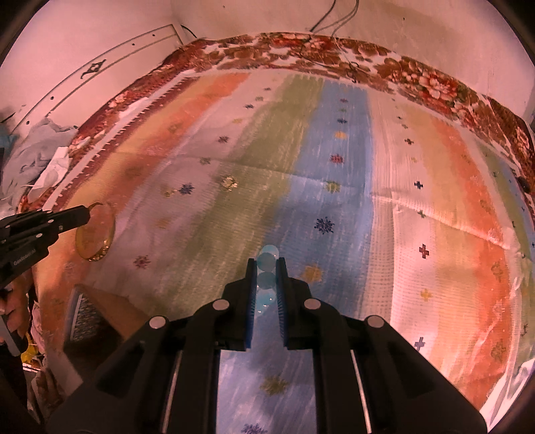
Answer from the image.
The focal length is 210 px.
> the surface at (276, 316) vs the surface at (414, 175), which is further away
surface at (414, 175)
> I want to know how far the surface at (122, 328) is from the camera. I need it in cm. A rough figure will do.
16
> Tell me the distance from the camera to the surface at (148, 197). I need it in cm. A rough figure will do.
27
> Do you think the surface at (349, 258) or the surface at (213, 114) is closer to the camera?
surface at (349, 258)
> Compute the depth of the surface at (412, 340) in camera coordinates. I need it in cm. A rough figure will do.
14
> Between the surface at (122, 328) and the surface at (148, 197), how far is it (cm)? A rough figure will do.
19
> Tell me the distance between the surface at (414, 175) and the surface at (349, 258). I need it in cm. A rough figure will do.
20
